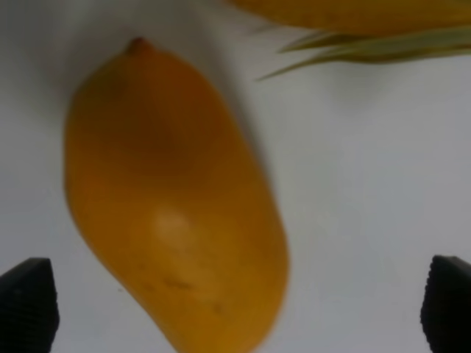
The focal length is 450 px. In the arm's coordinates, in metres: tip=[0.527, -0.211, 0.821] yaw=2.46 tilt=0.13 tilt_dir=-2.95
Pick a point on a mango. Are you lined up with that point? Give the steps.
Mango: at (169, 198)
Spot straight below the gripper: (238, 255)
Error right in the picture: about -0.020 m
Error up in the picture: about 0.020 m
Picture right, in the arm's axes = (cos(yaw), sin(yaw)) = (cos(2.46), sin(2.46)) = (-0.777, 0.630)
Picture up, in the arm's axes = (-sin(yaw), cos(yaw)) = (-0.630, -0.777)
Move = error right * picture right + error up * picture up = -0.020 * (-0.777, 0.630) + 0.020 * (-0.630, -0.777) = (0.003, -0.028) m
Target = tip + move = (0.527, -0.211) + (0.003, -0.028) = (0.530, -0.239) m
Distance to move = sqrt(0.003^2 + (-0.028)^2) = 0.028 m
Lined up (within 0.02 m)? 0.028 >= 0.02, so no
